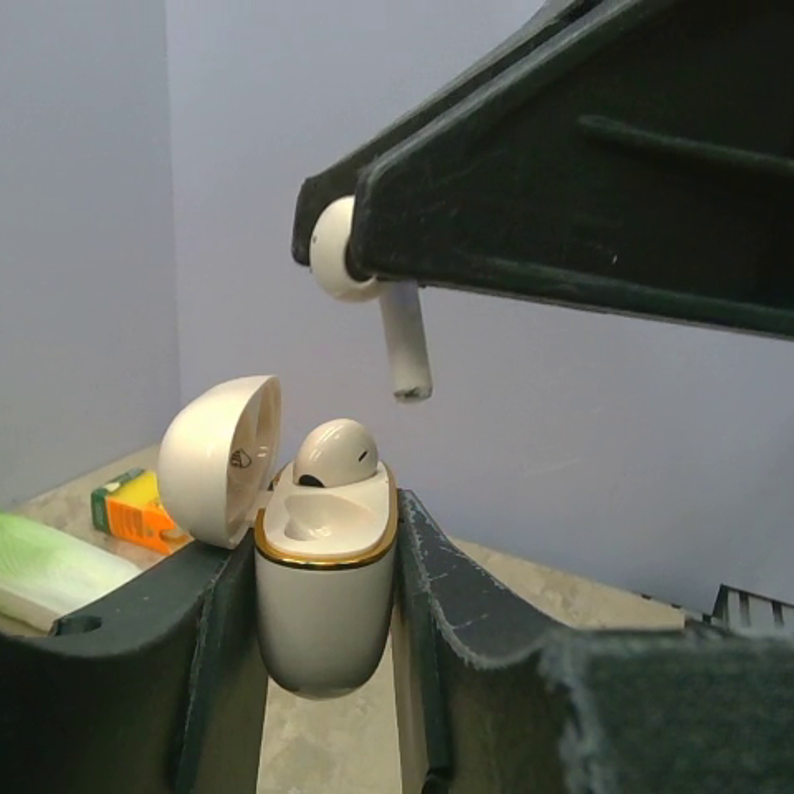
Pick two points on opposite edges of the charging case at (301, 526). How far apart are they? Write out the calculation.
Physical size ≈ 5.3 cm
Edge pixels: (214, 389), (381, 653)
Size in pixels = √((381 - 214)² + (653 - 389)²) = 312 px
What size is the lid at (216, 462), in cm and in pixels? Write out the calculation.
Physical size ≈ 2.9 cm
Edge pixels: (203, 542), (230, 380)
Size in pixels = √((230 - 203)² + (542 - 380)²) = 164 px
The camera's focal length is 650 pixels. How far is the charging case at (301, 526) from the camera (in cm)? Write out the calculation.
Depth = focal length · physical size / size in pixels = 650 · 5.3 / 312 = 11.0 cm
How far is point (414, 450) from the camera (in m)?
0.79
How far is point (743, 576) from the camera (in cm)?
65.5
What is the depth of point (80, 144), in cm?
71.0
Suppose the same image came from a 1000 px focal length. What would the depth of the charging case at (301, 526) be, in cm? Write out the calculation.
Depth = focal length · physical size / size in pixels = 1000 · 5.3 / 312 = 17.0 cm
